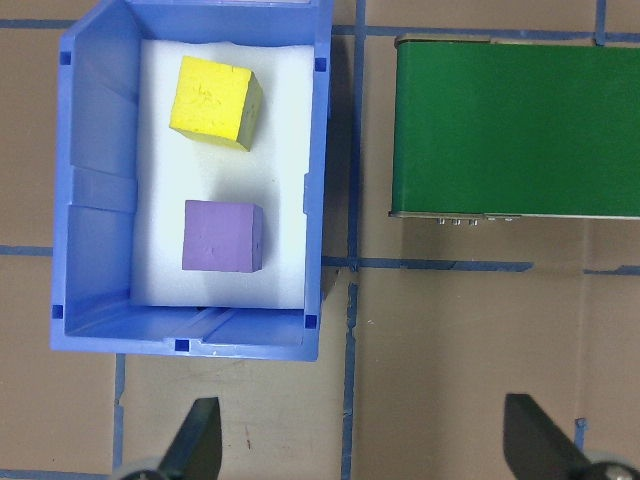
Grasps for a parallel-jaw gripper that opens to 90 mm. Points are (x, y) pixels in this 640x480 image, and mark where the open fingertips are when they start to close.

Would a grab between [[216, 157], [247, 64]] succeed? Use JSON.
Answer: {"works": true}

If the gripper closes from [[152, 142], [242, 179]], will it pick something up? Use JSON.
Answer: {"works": false, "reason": "slips"}

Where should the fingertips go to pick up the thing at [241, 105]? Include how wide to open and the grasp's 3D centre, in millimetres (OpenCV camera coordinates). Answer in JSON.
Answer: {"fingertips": [[206, 157], [239, 62]], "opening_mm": 90, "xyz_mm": [-90, -117, 414]}

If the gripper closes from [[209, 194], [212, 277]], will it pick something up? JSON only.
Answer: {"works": true}

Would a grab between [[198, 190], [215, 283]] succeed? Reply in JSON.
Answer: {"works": true}

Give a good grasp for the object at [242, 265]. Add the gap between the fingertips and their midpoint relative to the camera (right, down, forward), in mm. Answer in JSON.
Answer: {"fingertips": [[182, 235], [270, 238]], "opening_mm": 80, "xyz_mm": [-87, -3, 416]}

